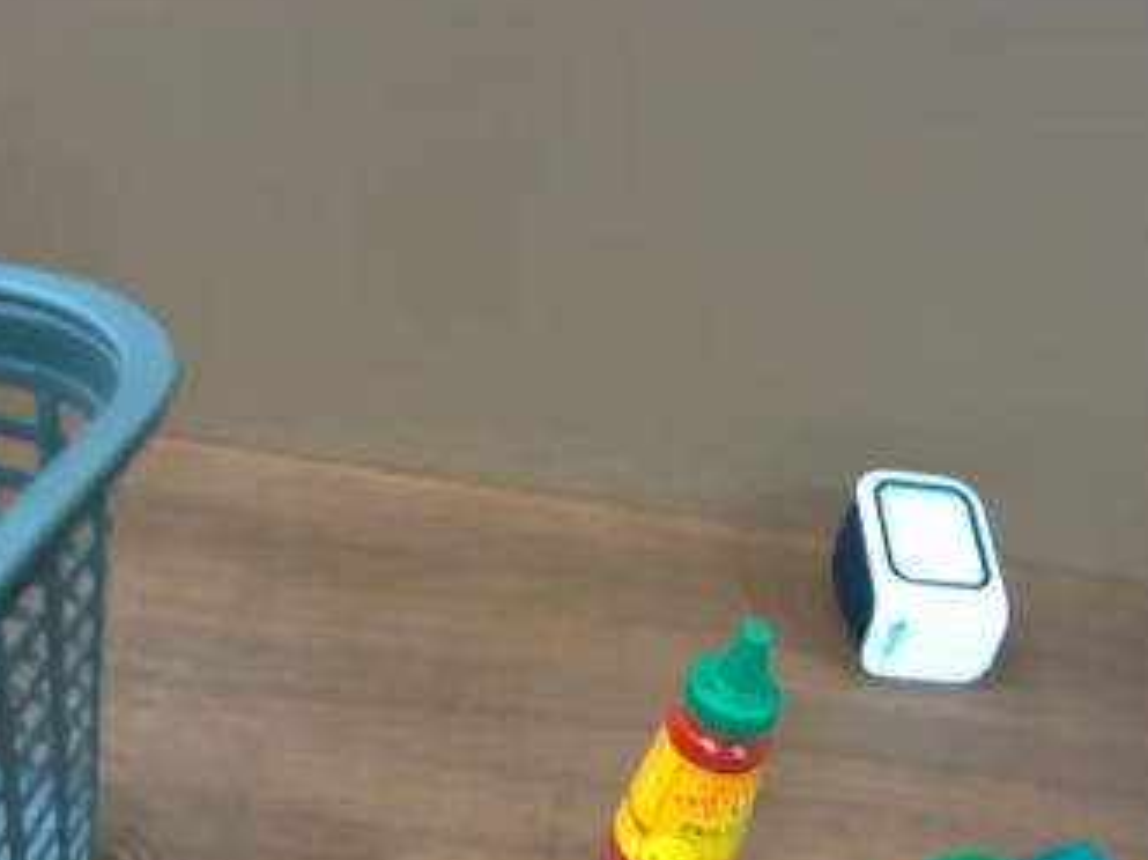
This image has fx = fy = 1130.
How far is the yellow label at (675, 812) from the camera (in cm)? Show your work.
True span ~ 5.5 cm
Opposite edges: (629, 793), (741, 840)
Apparent span = sqrt((741 - 629)**2 + (840 - 793)**2) = 121 px
Distance from the camera = focal length * true span / apparent span = 1130 * 5.5 / 121 = 51.4 cm
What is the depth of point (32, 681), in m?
0.36
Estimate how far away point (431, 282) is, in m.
0.74
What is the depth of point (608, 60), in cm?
65.1
